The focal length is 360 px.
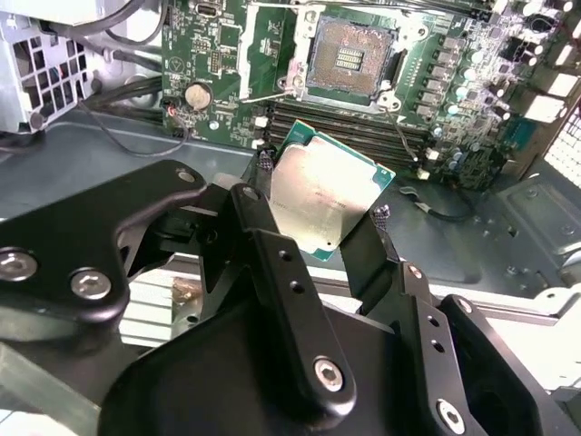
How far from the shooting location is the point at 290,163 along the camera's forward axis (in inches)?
5.51

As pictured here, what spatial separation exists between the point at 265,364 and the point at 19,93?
0.800 ft

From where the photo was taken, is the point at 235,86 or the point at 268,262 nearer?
the point at 268,262

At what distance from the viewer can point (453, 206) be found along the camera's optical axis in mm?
312

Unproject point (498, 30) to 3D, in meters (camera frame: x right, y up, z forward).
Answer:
(0.154, 0.136, 0.261)

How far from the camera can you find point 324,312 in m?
0.08

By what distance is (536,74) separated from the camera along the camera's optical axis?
0.894 feet

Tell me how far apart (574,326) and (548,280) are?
38mm

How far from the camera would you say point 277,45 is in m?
0.27

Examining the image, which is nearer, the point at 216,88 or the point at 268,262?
the point at 268,262

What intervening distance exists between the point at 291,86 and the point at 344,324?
23.3cm

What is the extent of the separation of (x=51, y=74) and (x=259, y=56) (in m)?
0.15

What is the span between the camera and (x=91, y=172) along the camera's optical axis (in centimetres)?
25.5

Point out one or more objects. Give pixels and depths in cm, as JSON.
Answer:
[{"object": "green motherboard", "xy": [219, 54], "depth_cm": 27.7}]

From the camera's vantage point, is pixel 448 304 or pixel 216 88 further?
pixel 216 88

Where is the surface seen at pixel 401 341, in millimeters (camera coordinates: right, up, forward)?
(29, -32, 91)

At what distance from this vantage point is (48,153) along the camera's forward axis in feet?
0.86

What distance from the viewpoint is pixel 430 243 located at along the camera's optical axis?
0.27 meters
